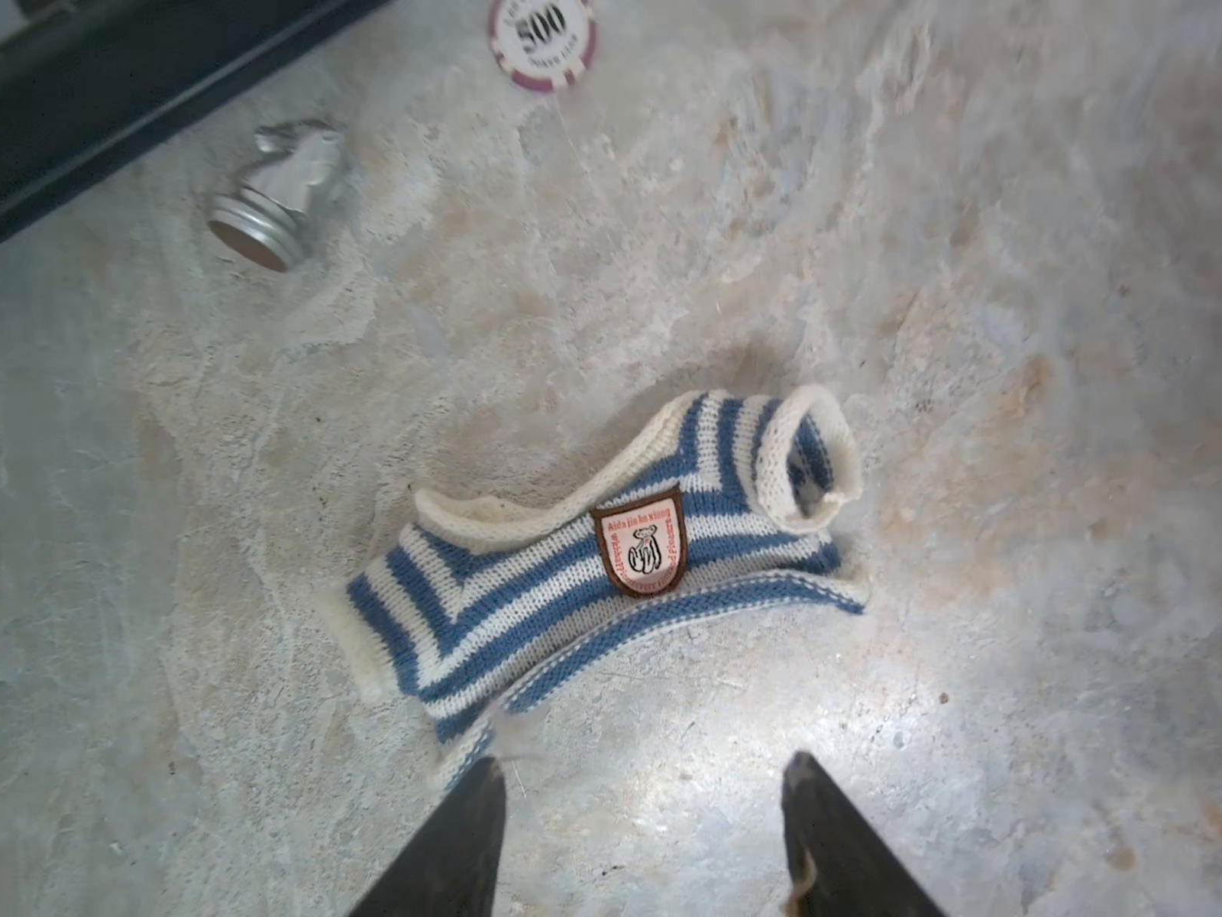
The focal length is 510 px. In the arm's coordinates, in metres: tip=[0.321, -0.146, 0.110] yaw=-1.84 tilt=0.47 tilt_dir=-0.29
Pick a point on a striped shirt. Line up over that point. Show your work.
Striped shirt: pixel (538, 587)
Going straight down, the gripper lands at: (634, 646)
Error right in the image ≈ -0.035 m
Error up in the image ≈ 0.018 m
Image right, in the arm's axes = (cos(yaw), sin(yaw)) = (cos(-1.84), sin(-1.84)) = (-0.266, -0.964)
Image up, in the arm's axes = (-sin(yaw), cos(yaw)) = (0.964, -0.266)
Move = error right × image right + error up × image up = -0.035 × (-0.266, -0.964) + 0.018 × (0.964, -0.266) = (0.027, 0.029) m
Target = tip + move = (0.321, -0.146) + (0.027, 0.029) = (0.348, -0.117) m
Distance to move = √(0.027² + 0.029²) = 0.040 m
Already lined up (within 0.02 m)? 0.040 ≥ 0.02, so no
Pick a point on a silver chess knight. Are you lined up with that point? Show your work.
Silver chess knight: pixel (279, 199)
Going straight down, the gripper lands at: (634, 646)
Error right in the image ≈ -0.122 m
Error up in the image ≈ 0.146 m
Image right, in the arm's axes = (cos(yaw), sin(yaw)) = (cos(-1.84), sin(-1.84)) = (-0.266, -0.964)
Image up, in the arm's axes = (-sin(yaw), cos(yaw)) = (0.964, -0.266)
Move = error right × image right + error up × image up = -0.122 × (-0.266, -0.964) + 0.146 × (0.964, -0.266) = (0.173, 0.079) m
Target = tip + move = (0.321, -0.146) + (0.173, 0.079) = (0.494, -0.067) m
Distance to move = √(0.173² + 0.079²) = 0.190 m
Lined up (within 0.02 m)? 0.190 ≥ 0.02, so no
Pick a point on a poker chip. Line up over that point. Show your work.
Poker chip: pixel (542, 39)
Going straight down, the gripper lands at: (634, 646)
Error right in the image ≈ -0.034 m
Error up in the image ≈ 0.210 m
Image right, in the arm's axes = (cos(yaw), sin(yaw)) = (cos(-1.84), sin(-1.84)) = (-0.266, -0.964)
Image up, in the arm's axes = (-sin(yaw), cos(yaw)) = (0.964, -0.266)
Move = error right × image right + error up × image up = -0.034 × (-0.266, -0.964) + 0.210 × (0.964, -0.266) = (0.211, -0.023) m
Target = tip + move = (0.321, -0.146) + (0.211, -0.023) = (0.532, -0.169) m
Distance to move = √(0.211² + (-0.023)²) = 0.212 m
Already lined up (within 0.02 m)? 0.212 ≥ 0.02, so no
